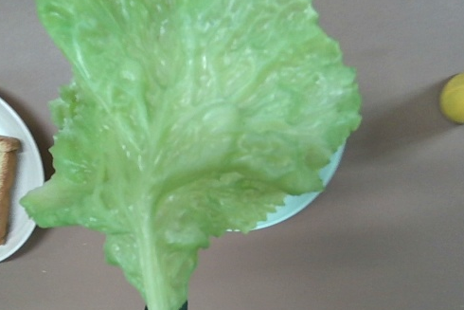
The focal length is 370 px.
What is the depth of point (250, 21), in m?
0.11
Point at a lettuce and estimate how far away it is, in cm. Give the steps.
Location: (210, 100)
Edge pixels: (44, 26), (265, 215)
Span in the image = sqrt((265 - 44)^2 + (215 - 26)^2) = 291 px
Actual span: about 9.7 cm
Distance from the camera = focal length * actual span / span in the image = 370 * 9.7 / 291 = 12.3 cm
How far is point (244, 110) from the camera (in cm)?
11.6
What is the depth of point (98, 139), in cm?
12.3
